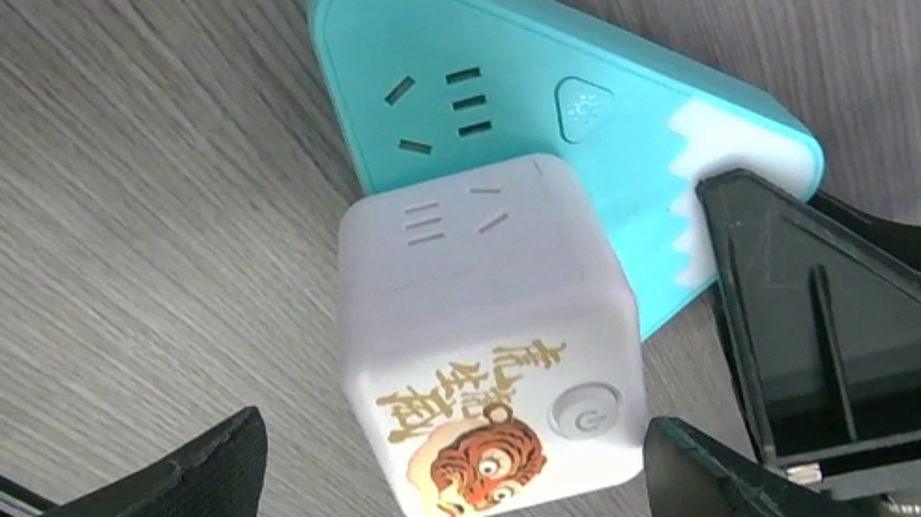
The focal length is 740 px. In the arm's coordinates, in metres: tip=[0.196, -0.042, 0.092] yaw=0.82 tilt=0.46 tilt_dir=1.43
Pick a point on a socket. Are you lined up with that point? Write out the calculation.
Socket: pixel (457, 72)
Where the gripper would land: (460, 429)
Gap right in the image ≈ 0.018 m
Gap up in the image ≈ 0.057 m
Image right, in the arm's axes = (cos(yaw), sin(yaw)) = (cos(0.82), sin(0.82)) = (0.682, 0.731)
Image up, in the arm's axes = (-sin(yaw), cos(yaw)) = (-0.731, 0.682)
Move = gap right · image right + gap up · image up = 0.018 · (0.682, 0.731) + 0.057 · (-0.731, 0.682) = (-0.029, 0.052) m
New position = tip + move = (0.196, -0.042) + (-0.029, 0.052) = (0.167, 0.010) m
Length of the move = √((-0.029)² + 0.052²) = 0.060 m
Lined up (within 0.02 m)? 0.060 ≥ 0.02, so no
